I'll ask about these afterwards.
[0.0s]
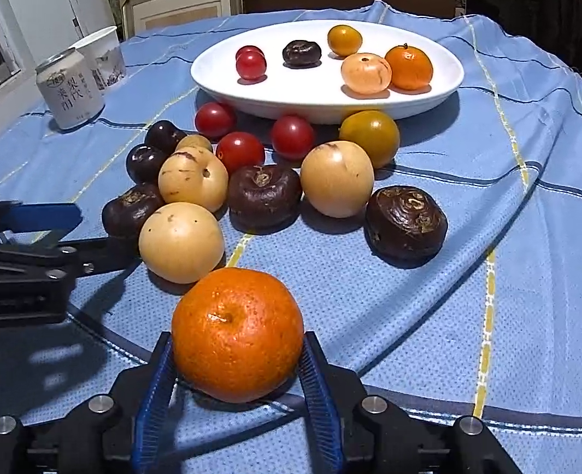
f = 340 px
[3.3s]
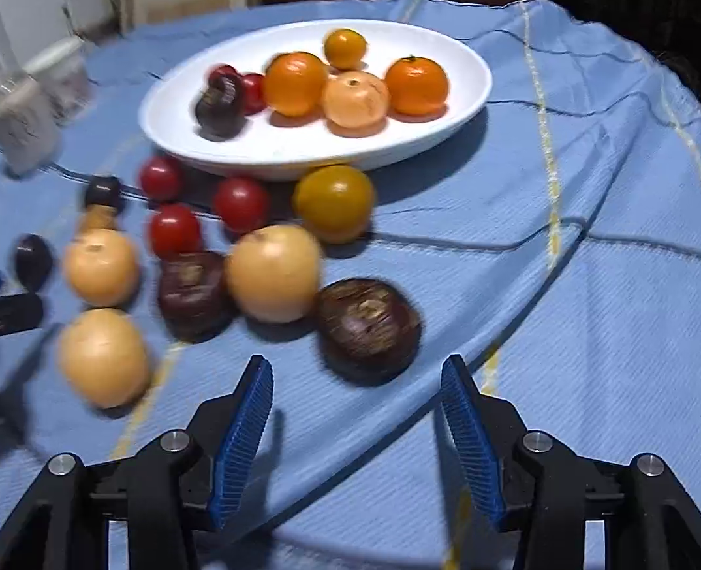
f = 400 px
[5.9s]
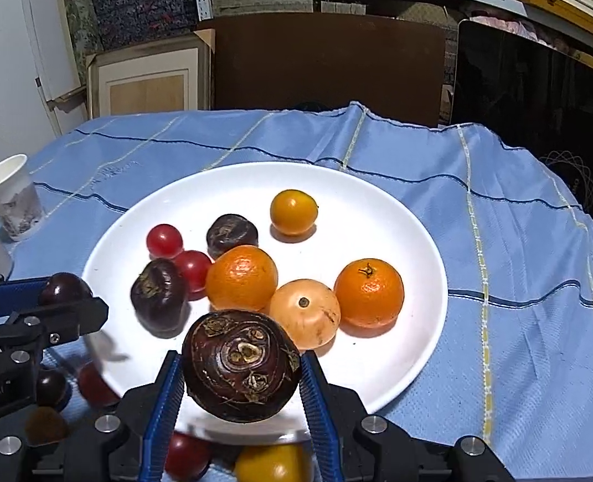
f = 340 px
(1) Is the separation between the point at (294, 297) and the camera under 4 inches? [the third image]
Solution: No.
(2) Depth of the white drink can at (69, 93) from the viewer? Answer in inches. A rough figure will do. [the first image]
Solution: 11 inches.
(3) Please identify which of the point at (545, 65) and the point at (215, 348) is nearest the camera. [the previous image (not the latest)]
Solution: The point at (215, 348).
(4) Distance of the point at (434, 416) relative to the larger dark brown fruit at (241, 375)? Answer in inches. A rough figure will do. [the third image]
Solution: 5 inches.
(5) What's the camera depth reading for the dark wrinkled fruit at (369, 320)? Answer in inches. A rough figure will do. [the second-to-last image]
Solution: 6 inches.
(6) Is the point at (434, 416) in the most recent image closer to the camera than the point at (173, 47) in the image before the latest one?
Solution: Yes.
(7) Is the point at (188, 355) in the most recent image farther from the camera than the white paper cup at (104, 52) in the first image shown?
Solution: No.
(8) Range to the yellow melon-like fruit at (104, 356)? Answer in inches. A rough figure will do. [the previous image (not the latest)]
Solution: 5 inches.
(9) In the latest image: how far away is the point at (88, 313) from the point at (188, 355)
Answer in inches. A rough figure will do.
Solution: 3 inches.
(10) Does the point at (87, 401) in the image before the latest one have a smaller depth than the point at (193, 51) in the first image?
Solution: Yes.
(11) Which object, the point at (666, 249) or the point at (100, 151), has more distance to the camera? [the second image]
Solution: The point at (100, 151).
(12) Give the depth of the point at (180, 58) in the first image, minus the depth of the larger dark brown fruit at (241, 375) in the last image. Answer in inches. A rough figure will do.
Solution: 12 inches.
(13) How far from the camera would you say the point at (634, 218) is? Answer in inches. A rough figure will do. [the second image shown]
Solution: 7 inches.
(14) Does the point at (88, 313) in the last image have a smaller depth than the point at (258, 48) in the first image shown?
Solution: Yes.
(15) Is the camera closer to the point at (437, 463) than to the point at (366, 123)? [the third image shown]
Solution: Yes.
